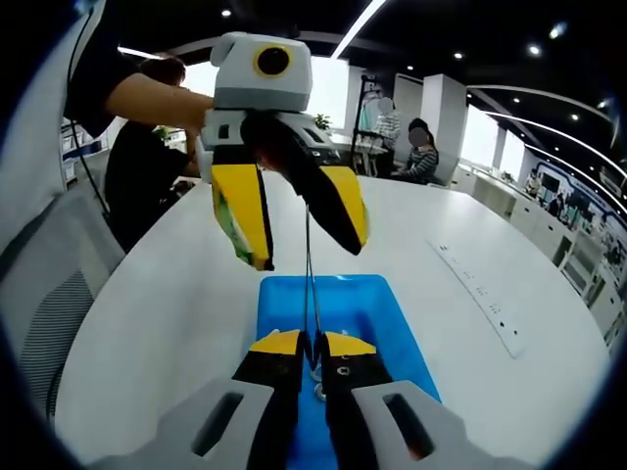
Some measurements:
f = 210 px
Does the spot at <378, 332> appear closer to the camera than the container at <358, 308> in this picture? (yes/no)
Yes
